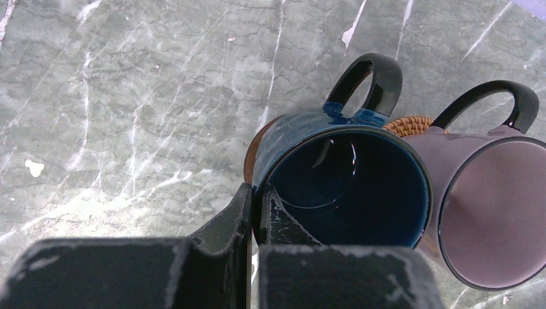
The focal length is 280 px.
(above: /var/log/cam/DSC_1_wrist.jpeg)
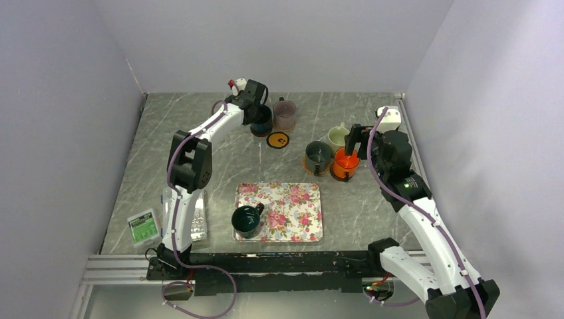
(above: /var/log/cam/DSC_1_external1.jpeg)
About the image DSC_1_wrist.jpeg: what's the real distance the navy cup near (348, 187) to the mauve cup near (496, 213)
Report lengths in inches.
4.3

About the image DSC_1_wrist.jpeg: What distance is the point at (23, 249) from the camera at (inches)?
7.9

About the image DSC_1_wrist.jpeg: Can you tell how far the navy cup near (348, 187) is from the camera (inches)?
7.5

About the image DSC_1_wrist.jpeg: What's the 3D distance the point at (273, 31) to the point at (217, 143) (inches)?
3.8

